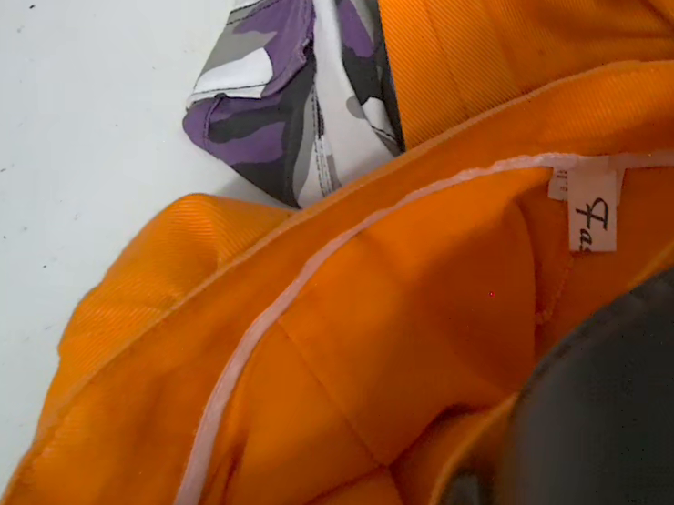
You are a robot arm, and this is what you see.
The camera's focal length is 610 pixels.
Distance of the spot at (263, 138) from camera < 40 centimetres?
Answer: Yes
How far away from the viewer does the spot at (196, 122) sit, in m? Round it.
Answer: Depth: 0.32 metres.
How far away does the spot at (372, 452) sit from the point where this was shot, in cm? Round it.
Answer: Roughly 18 centimetres.
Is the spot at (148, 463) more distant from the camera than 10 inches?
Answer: No
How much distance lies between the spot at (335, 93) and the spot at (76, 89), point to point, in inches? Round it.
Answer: 8 inches
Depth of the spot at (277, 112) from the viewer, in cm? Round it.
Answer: Depth: 30 centimetres.
